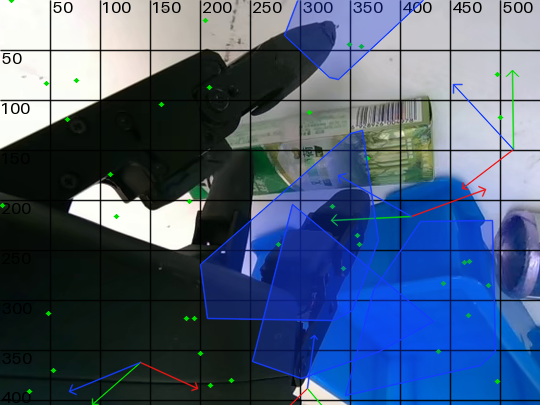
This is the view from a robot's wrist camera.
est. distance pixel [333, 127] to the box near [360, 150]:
1.6 centimeters
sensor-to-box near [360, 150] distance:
18.0 centimeters
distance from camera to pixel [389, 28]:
16.2 centimeters
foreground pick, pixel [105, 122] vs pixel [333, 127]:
pixel [105, 122]
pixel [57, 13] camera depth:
19.6 centimeters
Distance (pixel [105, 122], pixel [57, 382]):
4.5 centimeters
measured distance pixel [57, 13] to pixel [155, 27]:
5.5 centimeters
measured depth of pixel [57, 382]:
5.2 centimeters
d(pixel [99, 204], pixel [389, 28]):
25.5 centimeters
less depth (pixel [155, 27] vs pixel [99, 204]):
pixel [155, 27]
